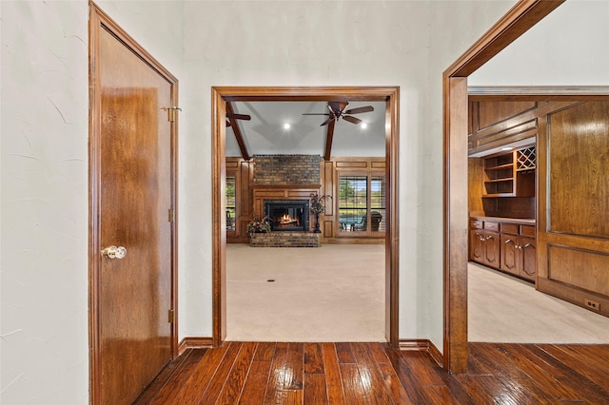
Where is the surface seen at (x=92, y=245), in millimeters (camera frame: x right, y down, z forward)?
(-979, 200, 1331)

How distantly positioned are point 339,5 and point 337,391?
2.77 m

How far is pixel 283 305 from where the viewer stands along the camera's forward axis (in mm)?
3201

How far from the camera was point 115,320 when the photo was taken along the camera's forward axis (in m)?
1.52

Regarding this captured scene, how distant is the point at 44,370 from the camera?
111cm

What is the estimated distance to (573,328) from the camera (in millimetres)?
2656

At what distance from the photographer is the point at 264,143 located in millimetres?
7656

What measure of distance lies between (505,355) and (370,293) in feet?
5.32

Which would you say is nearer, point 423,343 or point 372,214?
point 423,343

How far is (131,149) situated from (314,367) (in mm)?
1832

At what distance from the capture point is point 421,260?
2275 millimetres

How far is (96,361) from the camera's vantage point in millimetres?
1354

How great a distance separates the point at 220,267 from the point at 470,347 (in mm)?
2104

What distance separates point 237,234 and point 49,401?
6.99 m

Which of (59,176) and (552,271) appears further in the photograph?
(552,271)

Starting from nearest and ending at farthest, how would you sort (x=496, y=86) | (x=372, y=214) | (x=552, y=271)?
(x=496, y=86) < (x=552, y=271) < (x=372, y=214)

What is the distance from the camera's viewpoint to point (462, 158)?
199 centimetres

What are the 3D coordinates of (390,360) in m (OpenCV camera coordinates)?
(0.63, 1.15, 2.10)

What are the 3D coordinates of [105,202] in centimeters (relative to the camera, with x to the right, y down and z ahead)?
(-99, 0, 143)

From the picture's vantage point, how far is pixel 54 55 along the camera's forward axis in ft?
3.76

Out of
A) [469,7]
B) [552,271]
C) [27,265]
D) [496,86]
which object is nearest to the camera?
[27,265]

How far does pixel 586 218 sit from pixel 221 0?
4143mm

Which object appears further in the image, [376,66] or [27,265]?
[376,66]
